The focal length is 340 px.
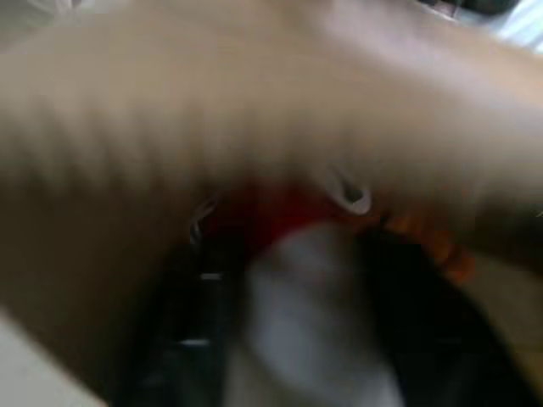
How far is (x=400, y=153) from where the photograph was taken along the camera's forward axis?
86mm

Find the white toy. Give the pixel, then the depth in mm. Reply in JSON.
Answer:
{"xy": [305, 288], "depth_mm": 80}

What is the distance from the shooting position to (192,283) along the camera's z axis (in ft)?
0.219

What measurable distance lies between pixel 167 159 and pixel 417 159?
0.205ft

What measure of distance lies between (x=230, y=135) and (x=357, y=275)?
4.8 cm

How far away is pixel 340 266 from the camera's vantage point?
0.271 feet

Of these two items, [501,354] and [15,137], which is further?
[15,137]

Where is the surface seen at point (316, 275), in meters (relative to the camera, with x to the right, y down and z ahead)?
(0.012, 0.018, 0.081)

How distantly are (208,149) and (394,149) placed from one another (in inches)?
1.87

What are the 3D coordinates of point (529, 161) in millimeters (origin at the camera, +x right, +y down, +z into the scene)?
(64, -10, 81)

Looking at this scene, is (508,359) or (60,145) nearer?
(508,359)

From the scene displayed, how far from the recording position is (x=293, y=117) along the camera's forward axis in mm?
85

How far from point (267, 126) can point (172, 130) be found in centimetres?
2.5

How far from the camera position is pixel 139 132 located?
0.291 ft

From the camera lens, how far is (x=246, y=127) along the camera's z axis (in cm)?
8.7

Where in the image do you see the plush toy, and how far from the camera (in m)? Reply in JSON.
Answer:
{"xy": [305, 254], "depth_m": 0.084}

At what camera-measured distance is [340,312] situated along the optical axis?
0.077 meters

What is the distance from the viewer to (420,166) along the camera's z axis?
3.32 inches
